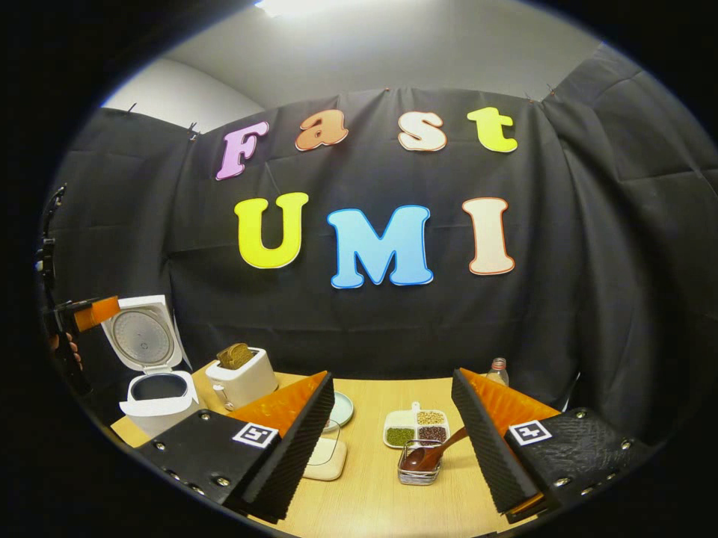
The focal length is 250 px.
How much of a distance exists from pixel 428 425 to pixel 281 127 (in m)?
1.251

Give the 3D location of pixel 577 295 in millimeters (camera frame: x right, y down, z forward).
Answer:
(716, 98, 550)

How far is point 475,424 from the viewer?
3.22 inches

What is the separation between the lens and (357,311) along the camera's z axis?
2.563 ft

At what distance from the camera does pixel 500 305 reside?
701 millimetres

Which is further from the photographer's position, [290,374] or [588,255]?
[290,374]

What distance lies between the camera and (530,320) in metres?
0.650

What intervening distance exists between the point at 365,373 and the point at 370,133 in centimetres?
99.5

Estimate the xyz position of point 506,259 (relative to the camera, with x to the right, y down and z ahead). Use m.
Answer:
(0.486, -0.038, 0.692)

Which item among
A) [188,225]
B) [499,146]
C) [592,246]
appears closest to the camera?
[592,246]

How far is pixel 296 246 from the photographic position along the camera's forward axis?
31.67 inches

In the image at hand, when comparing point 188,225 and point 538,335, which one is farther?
point 188,225

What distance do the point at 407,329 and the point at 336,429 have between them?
42.9cm

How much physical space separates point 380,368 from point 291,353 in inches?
13.00

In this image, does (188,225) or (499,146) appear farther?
(188,225)

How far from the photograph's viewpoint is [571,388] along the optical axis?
48.6 centimetres

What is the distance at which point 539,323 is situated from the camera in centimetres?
62.2

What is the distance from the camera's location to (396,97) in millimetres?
764

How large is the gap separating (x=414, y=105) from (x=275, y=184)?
65.9 cm

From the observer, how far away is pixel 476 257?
714 millimetres

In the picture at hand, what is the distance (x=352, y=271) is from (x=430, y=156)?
1.752 feet

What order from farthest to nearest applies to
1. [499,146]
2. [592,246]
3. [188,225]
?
1. [188,225]
2. [499,146]
3. [592,246]

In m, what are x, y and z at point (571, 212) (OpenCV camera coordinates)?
(0.733, -0.237, 0.582)
